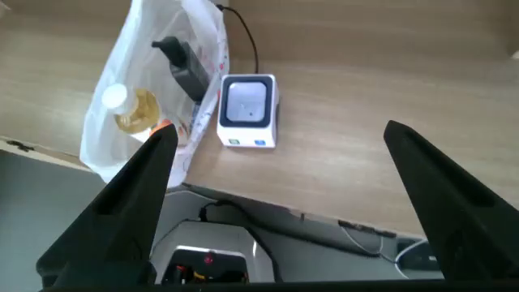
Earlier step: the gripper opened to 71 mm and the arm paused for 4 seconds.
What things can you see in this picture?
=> a plastic bag with bottles, a white boxy device, a wooden table, cables, gripper fingers
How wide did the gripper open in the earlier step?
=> 71 mm
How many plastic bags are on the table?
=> There is one plastic bag on the table.
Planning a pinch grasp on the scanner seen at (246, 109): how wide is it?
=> I'd put it at 10 cm.
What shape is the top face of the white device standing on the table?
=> square with rounded corners
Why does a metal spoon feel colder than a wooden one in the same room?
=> Metal conducts heat away from your hand faster than wood does.
